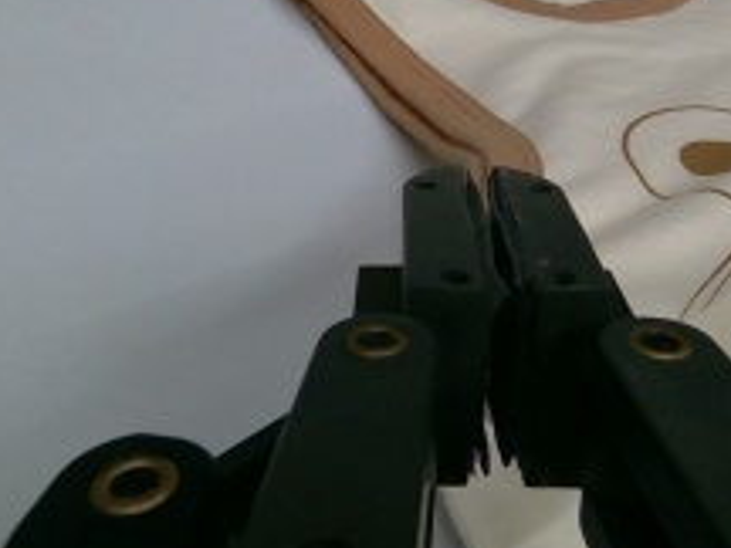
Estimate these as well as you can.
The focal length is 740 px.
Q1. Determine whether the surface at (536, 461) or the bodysuit at (725, 120) is closer to the camera. If it isn't there, say "not visible".
A1. The surface at (536, 461)

